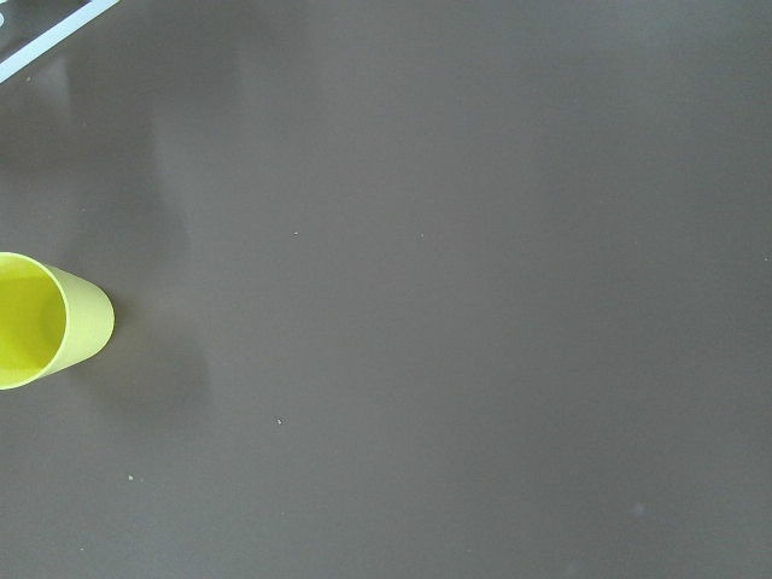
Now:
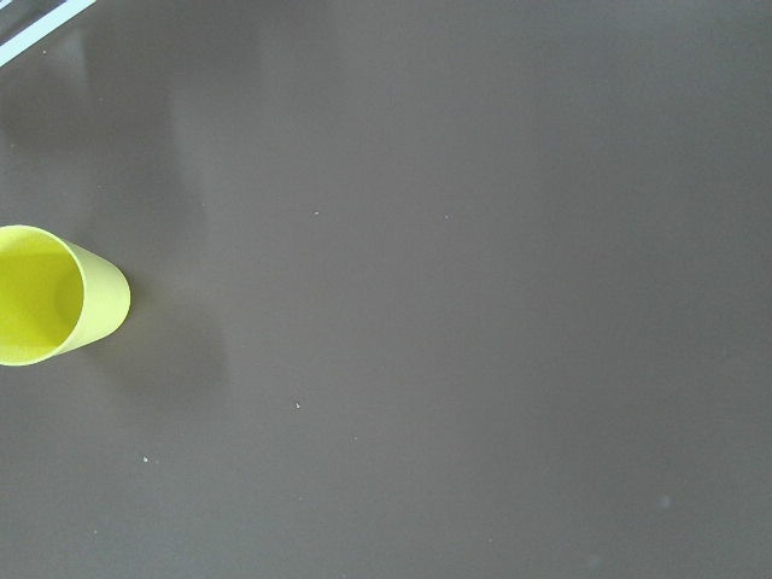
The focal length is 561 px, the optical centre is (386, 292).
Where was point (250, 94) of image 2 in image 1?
[229, 118]
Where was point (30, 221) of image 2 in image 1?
[13, 247]
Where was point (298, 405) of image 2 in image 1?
[280, 421]
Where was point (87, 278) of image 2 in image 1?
[69, 301]
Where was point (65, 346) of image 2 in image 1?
[49, 369]
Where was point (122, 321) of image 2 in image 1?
[106, 342]
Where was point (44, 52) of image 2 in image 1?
[27, 80]
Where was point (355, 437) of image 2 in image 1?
[336, 451]
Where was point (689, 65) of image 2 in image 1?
[655, 85]
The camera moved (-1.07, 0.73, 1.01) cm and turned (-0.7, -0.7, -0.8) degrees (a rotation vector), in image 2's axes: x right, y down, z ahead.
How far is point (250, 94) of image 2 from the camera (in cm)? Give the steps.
In image 1: (229, 118)
Lens distortion: small
With the camera's turn undone = (229, 118) rotated by (0.7, 0.7, 0.8) degrees = (238, 109)
Disparity in y = 109 - 94 = 15 px
Pixels from centre = 109 - 292 = -183 px
Depth = (focal length * move down - pixels from centre * move ahead) / disparity = (561 * 0.73 - (-183) * 1.01) / 15 = (409.53 - (-184.83)) / 15 = 594.36 / 15 = 39.6 cm
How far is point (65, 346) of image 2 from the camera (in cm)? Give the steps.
In image 1: (49, 369)
Lens distortion: small
With the camera's turn undone = (49, 369) rotated by (0.7, 0.7, 0.8) degrees = (58, 357)
Disparity in y = 357 - 346 = 11 px
Pixels from centre = 357 - 292 = 65 px
Depth = (focal length * move down - pixels from centre * move ahead) / disparity = (561 * 0.73 - 65 * 1.01) / 11 = (409.53 - 65.65) / 11 = 343.88 / 11 = 31.3 cm
